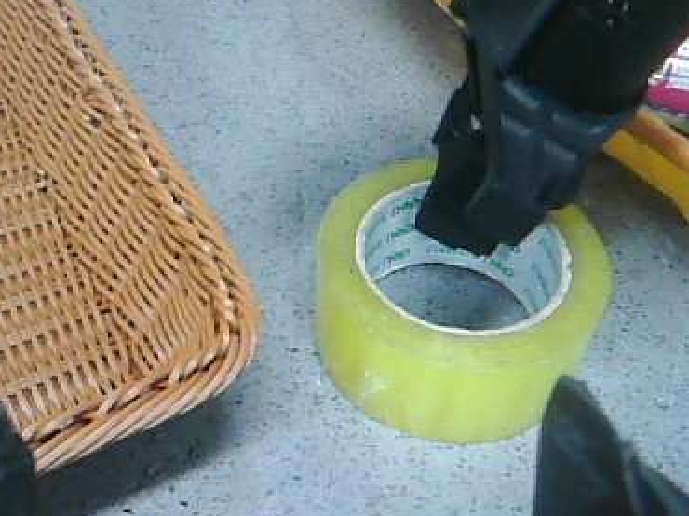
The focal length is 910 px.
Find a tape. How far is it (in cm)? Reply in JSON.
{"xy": [451, 384], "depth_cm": 31.9}
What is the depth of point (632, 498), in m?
0.088
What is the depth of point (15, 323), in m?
0.359
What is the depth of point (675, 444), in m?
0.349
